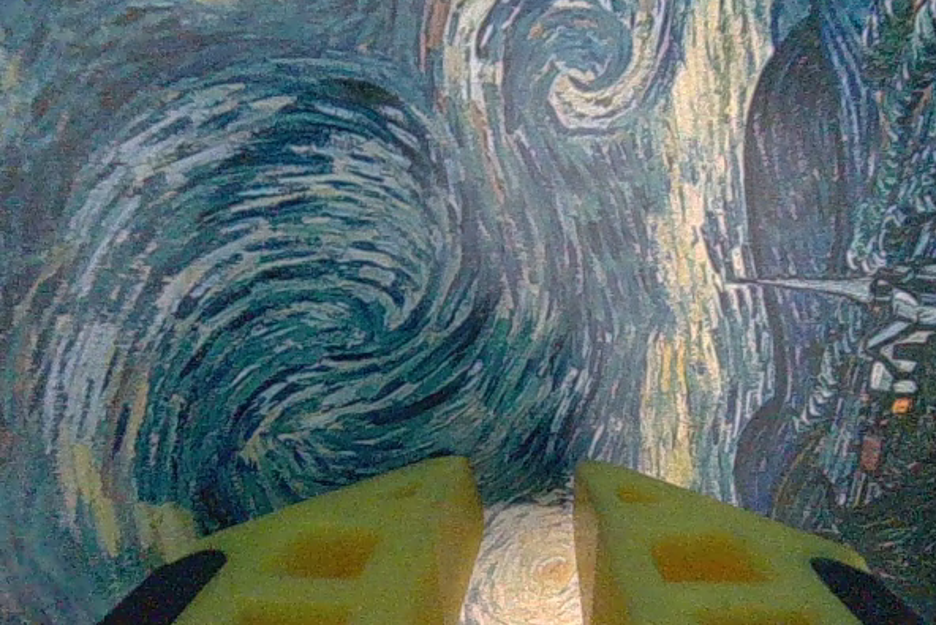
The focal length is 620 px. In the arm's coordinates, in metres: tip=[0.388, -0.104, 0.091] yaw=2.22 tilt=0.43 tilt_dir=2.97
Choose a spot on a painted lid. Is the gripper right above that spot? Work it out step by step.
Painted lid: pixel (397, 204)
Spot straight below the gripper: (514, 492)
Offset right in the image ≈ -0.017 m
Offset up in the image ≈ 0.044 m
Image right, in the arm's axes = (cos(yaw), sin(yaw)) = (cos(2.22), sin(2.22)) = (-0.605, 0.797)
Image up, in the arm's axes = (-sin(yaw), cos(yaw)) = (-0.797, -0.605)
Move = offset right · image right + offset up · image up = -0.017 · (-0.605, 0.797) + 0.044 · (-0.797, -0.605) = (-0.025, -0.040) m
Target = tip + move = (0.388, -0.104) + (-0.025, -0.040) = (0.363, -0.144) m
Distance to move = √((-0.025)² + (-0.040)²) = 0.047 m
Lined up (within 0.02 m)? 0.047 ≥ 0.02, so no
